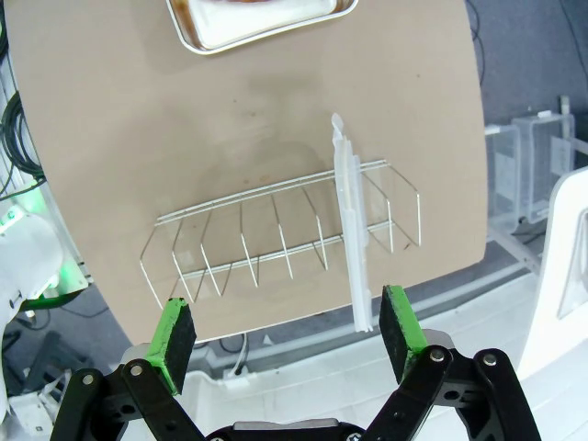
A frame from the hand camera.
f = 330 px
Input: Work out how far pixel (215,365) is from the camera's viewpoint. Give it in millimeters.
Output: 1663 millimeters
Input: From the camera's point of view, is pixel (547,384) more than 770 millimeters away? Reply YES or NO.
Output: YES
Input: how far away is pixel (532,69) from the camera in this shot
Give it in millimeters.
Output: 1229 millimeters
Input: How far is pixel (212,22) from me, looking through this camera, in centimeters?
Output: 32.8 centimeters
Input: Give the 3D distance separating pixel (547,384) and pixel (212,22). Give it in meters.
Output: 1.748 meters
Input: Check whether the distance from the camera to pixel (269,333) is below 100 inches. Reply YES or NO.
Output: YES
